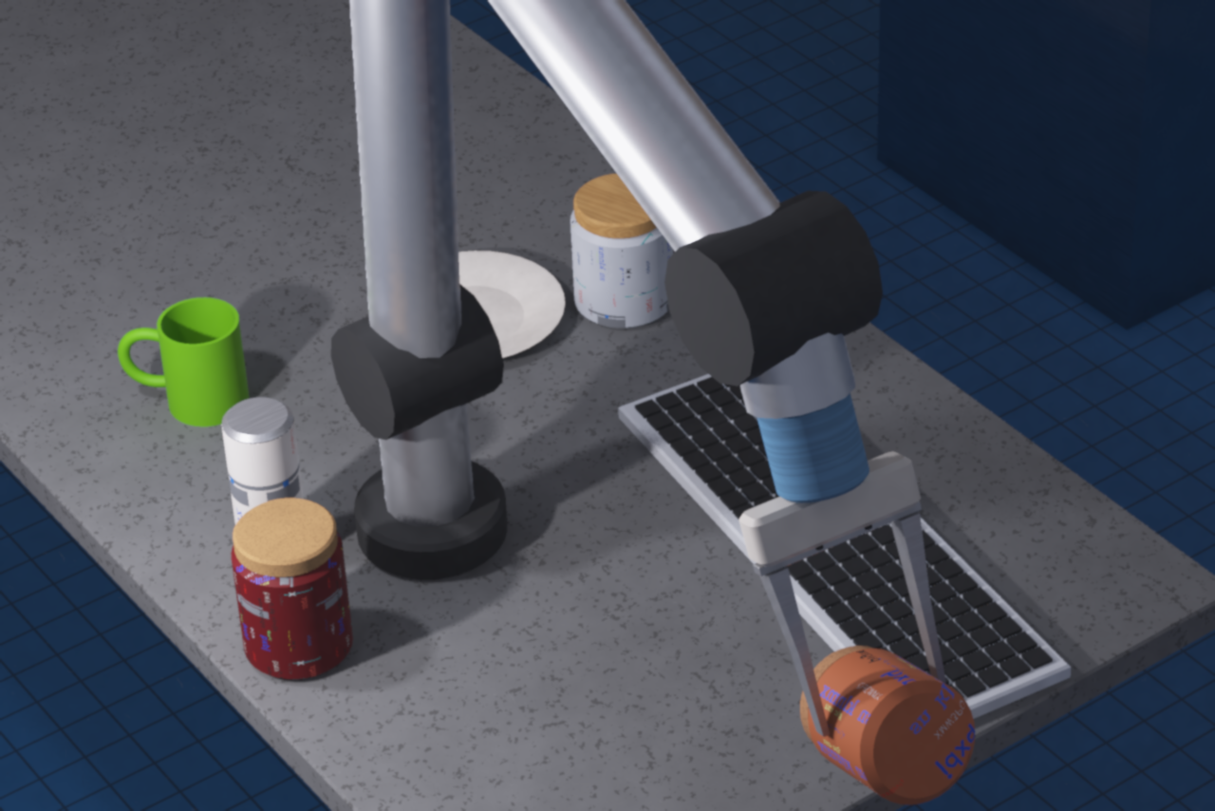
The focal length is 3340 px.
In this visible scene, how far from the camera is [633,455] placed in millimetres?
2626

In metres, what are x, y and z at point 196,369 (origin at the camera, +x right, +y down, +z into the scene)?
(-0.325, -0.028, 2.639)

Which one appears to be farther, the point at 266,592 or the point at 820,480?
the point at 266,592

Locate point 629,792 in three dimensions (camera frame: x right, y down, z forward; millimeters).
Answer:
(16, 270, 2331)

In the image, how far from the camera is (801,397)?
196.4 centimetres

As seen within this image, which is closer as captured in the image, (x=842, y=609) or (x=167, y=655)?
(x=842, y=609)

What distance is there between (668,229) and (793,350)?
10.7 cm

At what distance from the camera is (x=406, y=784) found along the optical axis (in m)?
2.345

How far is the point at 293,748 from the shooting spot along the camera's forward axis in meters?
2.383

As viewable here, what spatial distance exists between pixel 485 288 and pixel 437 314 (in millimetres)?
413

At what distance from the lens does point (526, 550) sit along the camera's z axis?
8.333 feet

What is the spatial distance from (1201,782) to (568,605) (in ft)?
3.984

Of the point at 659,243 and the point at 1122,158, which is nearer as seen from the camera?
the point at 659,243

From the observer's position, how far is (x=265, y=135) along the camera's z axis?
300.6 centimetres

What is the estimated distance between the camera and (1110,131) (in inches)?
156.26

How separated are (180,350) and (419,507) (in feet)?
0.861

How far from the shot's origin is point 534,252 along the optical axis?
2848 mm
